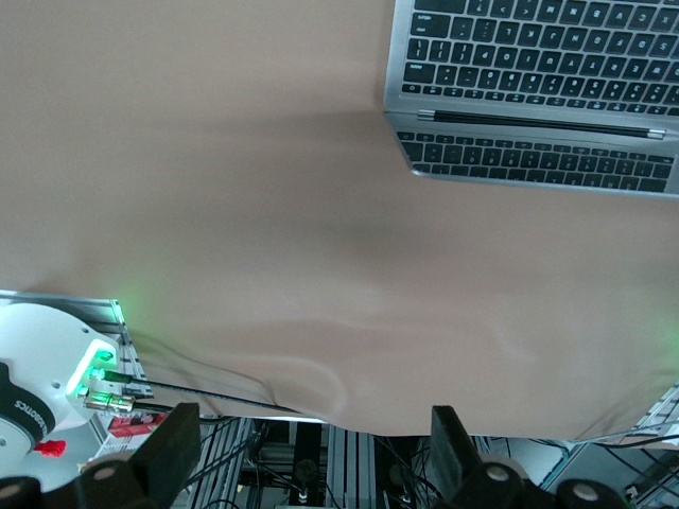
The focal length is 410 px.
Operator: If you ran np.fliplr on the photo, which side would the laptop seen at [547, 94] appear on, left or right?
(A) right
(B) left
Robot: B
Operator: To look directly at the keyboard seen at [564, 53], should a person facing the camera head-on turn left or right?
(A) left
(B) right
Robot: A
